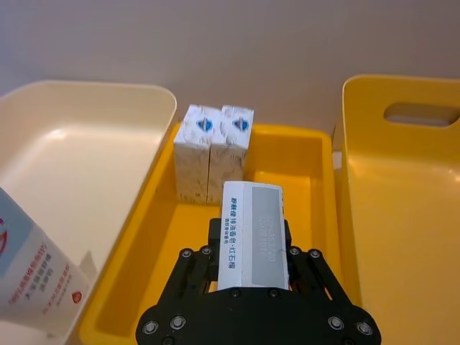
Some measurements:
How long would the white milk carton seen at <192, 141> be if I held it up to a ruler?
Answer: Roughly 4.3 in.
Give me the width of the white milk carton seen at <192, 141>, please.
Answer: roughly 1.3 in
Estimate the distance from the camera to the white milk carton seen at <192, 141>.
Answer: Around 10.4 in.
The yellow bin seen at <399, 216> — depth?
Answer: The camera is 12.9 in from the yellow bin seen at <399, 216>.
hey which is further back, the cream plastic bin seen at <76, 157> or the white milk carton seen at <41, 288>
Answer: That's the cream plastic bin.
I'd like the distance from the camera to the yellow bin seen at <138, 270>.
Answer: That's 9.9 in.
